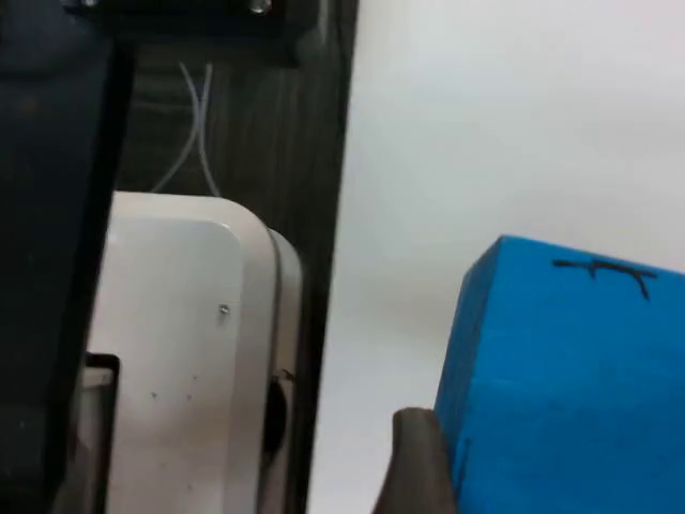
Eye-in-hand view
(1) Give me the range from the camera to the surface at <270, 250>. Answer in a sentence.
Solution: The surface at <270, 250> has a depth from the camera of 578 mm.
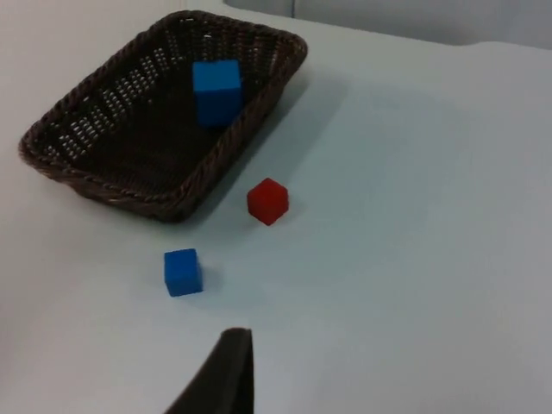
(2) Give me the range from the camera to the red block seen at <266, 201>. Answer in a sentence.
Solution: The red block seen at <266, 201> has a depth from the camera of 497 mm.
